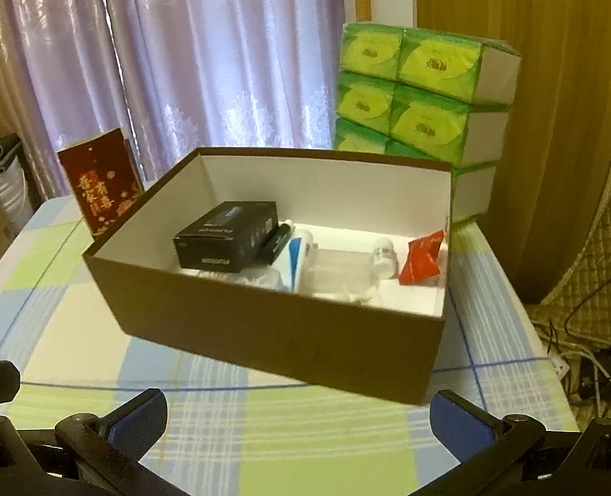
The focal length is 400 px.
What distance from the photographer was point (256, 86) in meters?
1.41

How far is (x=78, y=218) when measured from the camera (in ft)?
2.16

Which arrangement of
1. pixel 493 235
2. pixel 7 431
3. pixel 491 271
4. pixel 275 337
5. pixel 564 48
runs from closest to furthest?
pixel 7 431, pixel 275 337, pixel 491 271, pixel 564 48, pixel 493 235

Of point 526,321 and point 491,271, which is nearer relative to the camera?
point 526,321

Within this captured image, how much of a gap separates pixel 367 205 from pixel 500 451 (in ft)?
1.49

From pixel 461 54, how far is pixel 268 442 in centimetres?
47.2

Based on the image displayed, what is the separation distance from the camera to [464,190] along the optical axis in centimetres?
50.4

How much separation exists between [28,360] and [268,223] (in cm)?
36.2

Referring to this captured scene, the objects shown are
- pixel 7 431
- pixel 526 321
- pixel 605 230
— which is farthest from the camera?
pixel 605 230

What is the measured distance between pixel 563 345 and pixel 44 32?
192.1 centimetres

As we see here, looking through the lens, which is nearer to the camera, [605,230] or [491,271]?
[491,271]

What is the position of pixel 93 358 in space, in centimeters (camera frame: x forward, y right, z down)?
(40.8, -24.5, 12.2)

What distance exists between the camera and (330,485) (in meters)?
0.28

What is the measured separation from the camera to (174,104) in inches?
55.97

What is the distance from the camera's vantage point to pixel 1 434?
62mm

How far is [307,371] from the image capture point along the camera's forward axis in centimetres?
35.1

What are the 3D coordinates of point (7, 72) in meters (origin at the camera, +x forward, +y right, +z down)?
(1.175, -1.174, -0.753)

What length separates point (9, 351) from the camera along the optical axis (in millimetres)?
419

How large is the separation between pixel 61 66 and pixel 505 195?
1558mm

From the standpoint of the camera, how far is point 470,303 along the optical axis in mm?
427

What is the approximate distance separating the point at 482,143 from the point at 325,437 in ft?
1.31

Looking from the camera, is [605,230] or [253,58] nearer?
[605,230]

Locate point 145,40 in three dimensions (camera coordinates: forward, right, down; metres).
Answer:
(1.266, -0.578, -0.787)
